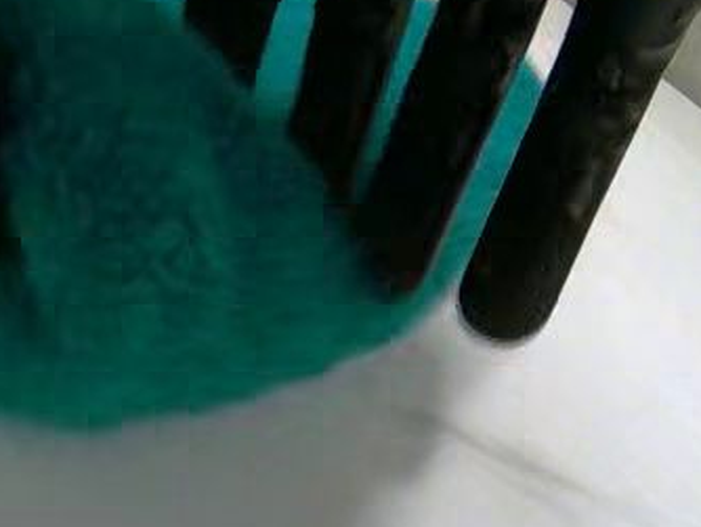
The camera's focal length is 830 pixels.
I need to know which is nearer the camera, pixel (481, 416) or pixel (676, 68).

Pixel (481, 416)

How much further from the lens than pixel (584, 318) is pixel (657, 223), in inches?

~4.0 inches

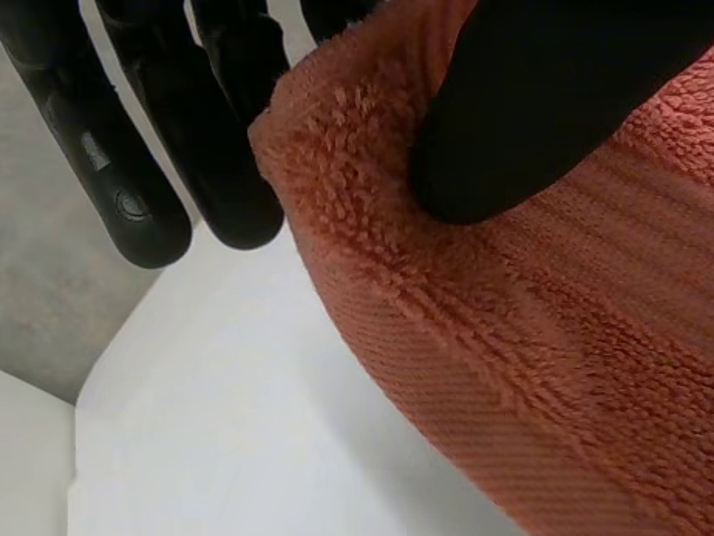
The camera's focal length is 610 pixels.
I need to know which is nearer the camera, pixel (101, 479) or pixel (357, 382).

Pixel (357, 382)

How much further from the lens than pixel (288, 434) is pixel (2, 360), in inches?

~11.5 inches

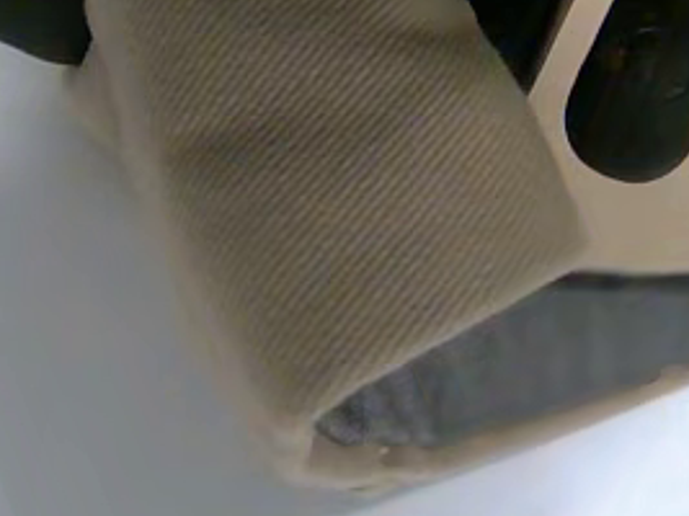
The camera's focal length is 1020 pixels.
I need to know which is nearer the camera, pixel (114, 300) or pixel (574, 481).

Pixel (114, 300)

